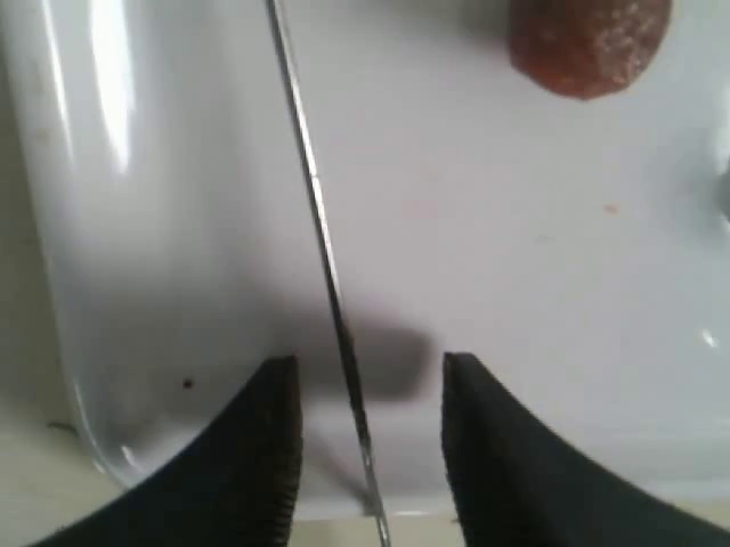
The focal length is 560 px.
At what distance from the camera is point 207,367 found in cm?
11.5

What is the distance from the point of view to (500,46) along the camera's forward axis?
90 millimetres

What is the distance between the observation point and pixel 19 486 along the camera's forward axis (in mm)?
126

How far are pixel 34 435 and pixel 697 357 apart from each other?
0.144 m

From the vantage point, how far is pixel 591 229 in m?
0.107

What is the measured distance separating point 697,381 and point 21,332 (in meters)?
0.142

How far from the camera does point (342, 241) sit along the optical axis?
10.3 cm

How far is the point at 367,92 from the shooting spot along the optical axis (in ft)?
0.300

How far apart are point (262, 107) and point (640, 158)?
6.7 centimetres

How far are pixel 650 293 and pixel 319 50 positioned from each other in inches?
3.21

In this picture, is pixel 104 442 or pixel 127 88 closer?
pixel 127 88

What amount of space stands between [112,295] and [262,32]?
0.183 ft

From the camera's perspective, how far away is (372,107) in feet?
0.304

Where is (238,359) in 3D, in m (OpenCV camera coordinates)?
(-0.025, 0.023, 0.114)

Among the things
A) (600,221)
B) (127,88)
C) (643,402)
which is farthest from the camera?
(643,402)

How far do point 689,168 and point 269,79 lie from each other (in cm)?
7.7

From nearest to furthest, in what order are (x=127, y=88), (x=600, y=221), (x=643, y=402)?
1. (x=127, y=88)
2. (x=600, y=221)
3. (x=643, y=402)

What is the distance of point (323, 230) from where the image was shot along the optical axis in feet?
0.336

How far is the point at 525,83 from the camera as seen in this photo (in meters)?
0.093

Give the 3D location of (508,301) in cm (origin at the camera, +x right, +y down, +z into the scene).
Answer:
(2.9, 1.1, 11.3)

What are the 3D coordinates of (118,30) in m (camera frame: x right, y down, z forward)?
(-0.035, -0.032, 0.082)

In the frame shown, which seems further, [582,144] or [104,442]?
[104,442]
